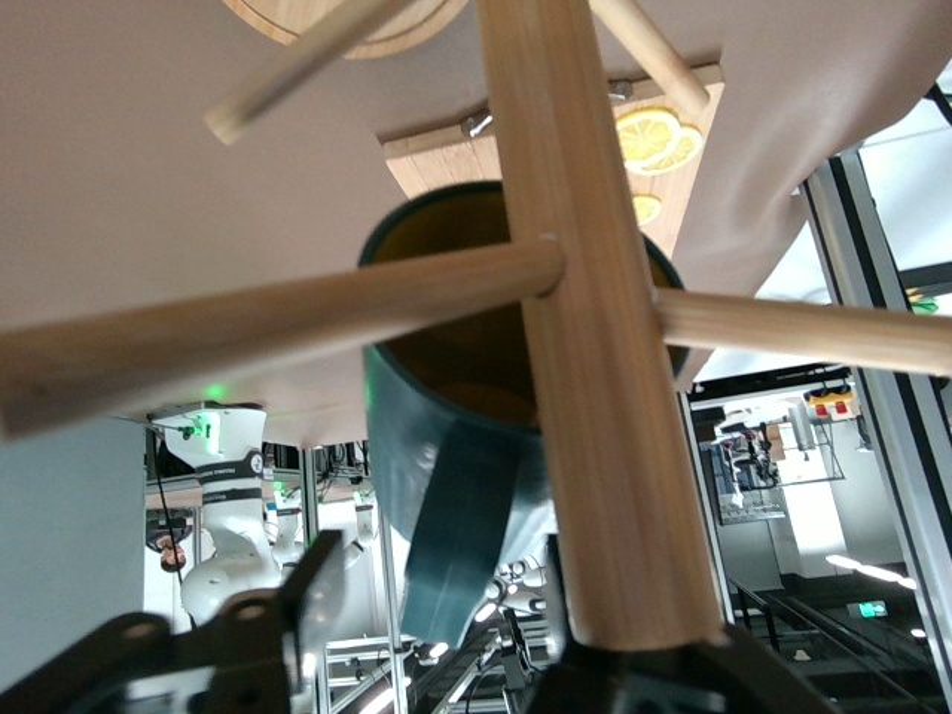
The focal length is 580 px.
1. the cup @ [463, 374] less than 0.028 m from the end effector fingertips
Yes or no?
No.
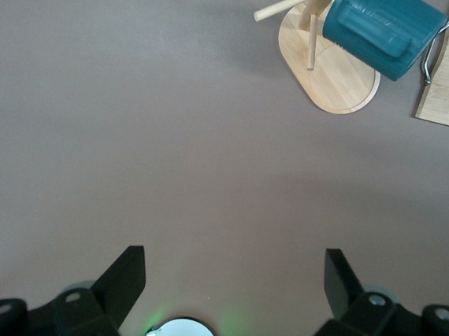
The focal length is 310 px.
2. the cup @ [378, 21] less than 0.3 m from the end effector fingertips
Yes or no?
Yes.
